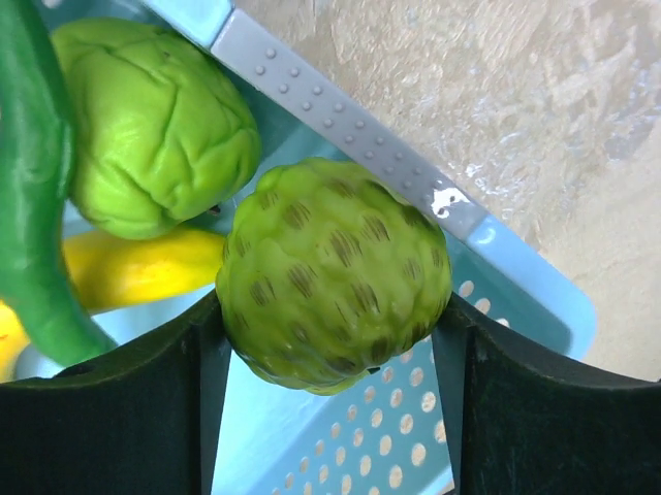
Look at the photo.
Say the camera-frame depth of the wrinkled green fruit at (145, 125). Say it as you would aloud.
Eleven centimetres.

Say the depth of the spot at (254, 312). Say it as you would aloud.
Eleven centimetres.

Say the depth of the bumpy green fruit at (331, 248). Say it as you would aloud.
Ten centimetres.

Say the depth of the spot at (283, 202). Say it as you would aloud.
Eleven centimetres.

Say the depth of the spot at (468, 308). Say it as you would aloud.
Twelve centimetres.

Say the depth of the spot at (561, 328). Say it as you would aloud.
Thirteen centimetres.

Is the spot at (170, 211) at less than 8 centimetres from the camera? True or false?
False.

